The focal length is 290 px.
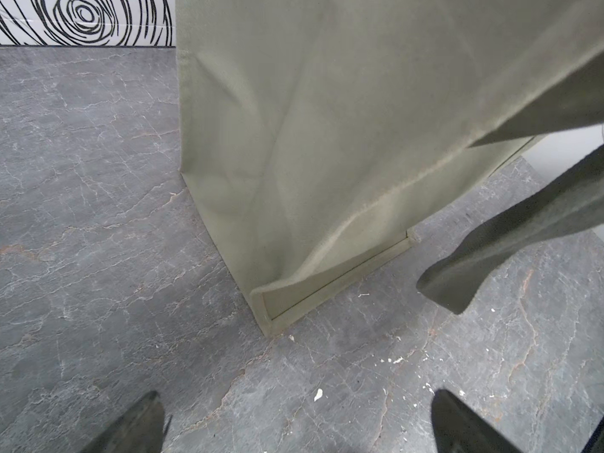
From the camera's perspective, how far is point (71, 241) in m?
0.270

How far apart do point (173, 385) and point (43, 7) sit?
499 millimetres

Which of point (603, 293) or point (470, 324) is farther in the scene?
point (603, 293)

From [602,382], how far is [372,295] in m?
0.334

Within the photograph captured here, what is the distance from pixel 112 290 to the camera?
0.848ft

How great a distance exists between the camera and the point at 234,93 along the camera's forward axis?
0.204 meters

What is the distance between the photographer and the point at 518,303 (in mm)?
403

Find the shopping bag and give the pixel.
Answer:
(310, 135)

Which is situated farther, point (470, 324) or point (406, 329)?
point (470, 324)

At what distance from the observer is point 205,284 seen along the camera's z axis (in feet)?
0.939

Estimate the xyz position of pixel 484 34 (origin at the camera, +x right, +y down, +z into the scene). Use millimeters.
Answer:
(44, -43, 71)

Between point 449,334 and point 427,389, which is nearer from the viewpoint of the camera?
point 427,389

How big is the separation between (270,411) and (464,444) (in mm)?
210

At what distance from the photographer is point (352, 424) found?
0.853 ft

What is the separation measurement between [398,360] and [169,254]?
0.869ft

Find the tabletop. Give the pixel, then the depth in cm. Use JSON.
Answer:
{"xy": [24, 202], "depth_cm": 27.5}

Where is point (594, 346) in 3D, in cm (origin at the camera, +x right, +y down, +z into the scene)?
(41.3, 15.9, 40.2)

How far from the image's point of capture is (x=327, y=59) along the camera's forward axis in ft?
0.388

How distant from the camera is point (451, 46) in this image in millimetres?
78
